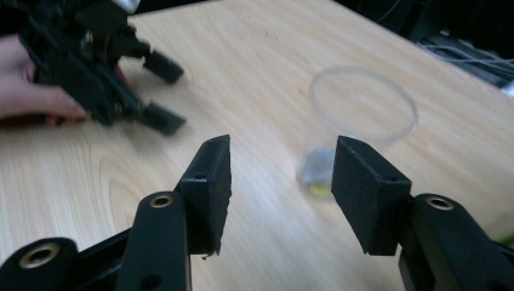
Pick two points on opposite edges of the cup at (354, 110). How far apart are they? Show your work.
True span ~ 7.9 cm
Edge pixels: (302, 152), (391, 81)
Apparent span = sqrt((391 - 302)**2 + (152 - 81)**2) = 114 px
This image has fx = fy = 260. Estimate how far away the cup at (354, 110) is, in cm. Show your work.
Distance from the camera = focal length * true span / apparent span = 260 * 7.9 / 114 = 18.0 cm
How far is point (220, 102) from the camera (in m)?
0.30
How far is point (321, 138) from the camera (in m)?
0.17
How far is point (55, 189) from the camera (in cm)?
21.2
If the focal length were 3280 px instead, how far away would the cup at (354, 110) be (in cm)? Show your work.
Distance from the camera = focal length * true span / apparent span = 3280 * 7.9 / 114 = 227.3 cm
